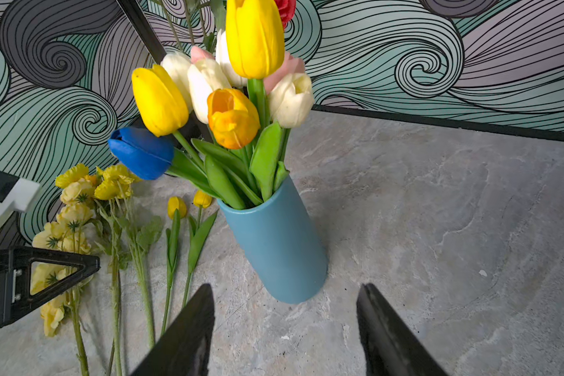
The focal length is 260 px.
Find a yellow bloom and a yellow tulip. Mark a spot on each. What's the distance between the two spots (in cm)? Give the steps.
Yellow bloom: at (233, 112), depth ≈ 15.2 cm
Yellow tulip: at (253, 20), depth ≈ 13.6 cm
Difference across the image ≈ 4.5 cm
Depth difference = 15.2 - 13.6 = 1.6 cm
Distance = sqrt(difference across the image^2 + depth difference^2) = sqrt(4.5^2 + 1.6^2) = 4.8 cm
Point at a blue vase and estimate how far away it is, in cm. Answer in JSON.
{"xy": [274, 232], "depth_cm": 26.3}
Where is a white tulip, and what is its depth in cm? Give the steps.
Location: (290, 97)
Edges: (286, 75), (296, 126)
Span in pixels = sqrt((296 - 286)^2 + (126 - 75)^2) = 52 px
True span ≈ 3.4 cm
Distance from the camera = focal length * true span / span in pixels = 260 * 3.4 / 52 = 17.0 cm
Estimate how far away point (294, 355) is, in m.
0.34
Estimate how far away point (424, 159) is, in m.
0.48
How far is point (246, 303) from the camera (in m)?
0.40
